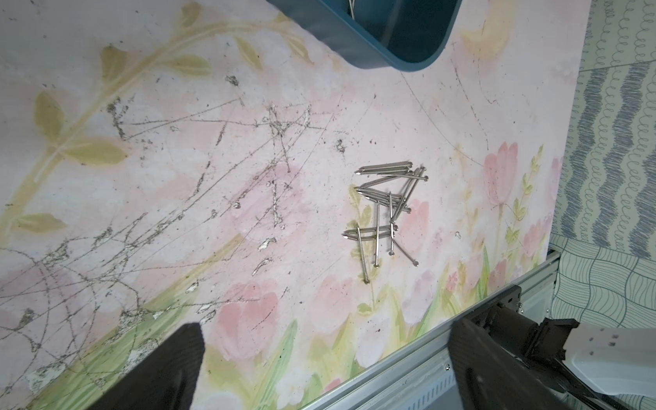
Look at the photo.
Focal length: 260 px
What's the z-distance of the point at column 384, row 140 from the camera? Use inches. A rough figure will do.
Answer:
11 in
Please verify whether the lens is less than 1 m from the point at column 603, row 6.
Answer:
yes
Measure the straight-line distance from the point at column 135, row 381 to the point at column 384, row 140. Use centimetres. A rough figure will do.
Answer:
26 cm
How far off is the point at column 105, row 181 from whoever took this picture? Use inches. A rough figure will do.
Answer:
7 in
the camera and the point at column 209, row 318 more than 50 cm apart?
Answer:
no
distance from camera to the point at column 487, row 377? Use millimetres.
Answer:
81 mm
